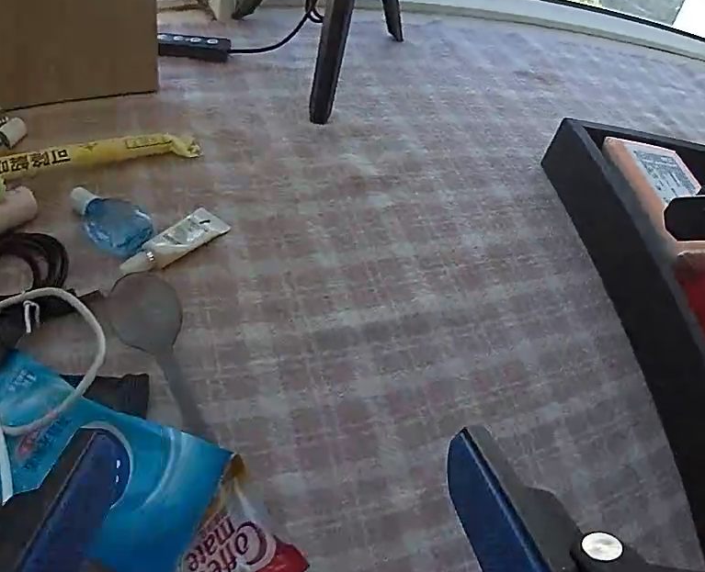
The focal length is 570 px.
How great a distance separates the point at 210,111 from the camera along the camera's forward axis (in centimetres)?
37.2

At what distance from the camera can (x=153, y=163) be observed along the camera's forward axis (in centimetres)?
32.9

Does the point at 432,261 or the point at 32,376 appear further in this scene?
the point at 432,261

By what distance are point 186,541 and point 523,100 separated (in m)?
0.448

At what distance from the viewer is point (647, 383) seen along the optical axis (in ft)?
1.033

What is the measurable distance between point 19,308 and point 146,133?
0.160 meters

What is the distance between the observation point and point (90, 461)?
0.301ft

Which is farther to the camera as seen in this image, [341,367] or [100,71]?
[100,71]

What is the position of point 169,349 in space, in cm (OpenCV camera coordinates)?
(-8.4, 3.0, 25.0)

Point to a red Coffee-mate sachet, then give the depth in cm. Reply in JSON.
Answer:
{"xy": [234, 566], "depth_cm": 20.2}

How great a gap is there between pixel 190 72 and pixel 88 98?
3.23 inches

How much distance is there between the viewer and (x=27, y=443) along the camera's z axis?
7.73 inches

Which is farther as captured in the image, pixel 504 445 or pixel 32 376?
pixel 504 445

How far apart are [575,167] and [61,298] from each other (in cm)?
34.2

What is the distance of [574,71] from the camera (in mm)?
553

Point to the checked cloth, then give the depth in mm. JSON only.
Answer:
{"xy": [384, 305], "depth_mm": 304}

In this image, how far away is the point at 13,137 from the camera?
0.307 metres

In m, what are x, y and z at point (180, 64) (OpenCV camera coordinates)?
(-0.130, -0.173, 0.401)

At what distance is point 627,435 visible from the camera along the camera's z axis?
0.289 m
